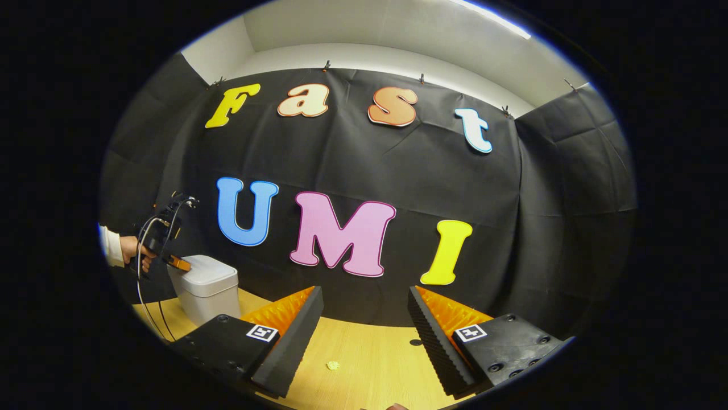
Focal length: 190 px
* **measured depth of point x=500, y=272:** 61.4 cm
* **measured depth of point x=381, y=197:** 62.0 cm
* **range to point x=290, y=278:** 64.6 cm
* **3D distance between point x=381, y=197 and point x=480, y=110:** 73.0 cm
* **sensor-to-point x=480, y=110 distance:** 63.7 cm
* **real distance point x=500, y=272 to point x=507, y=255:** 9.4 cm
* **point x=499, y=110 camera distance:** 63.8 cm
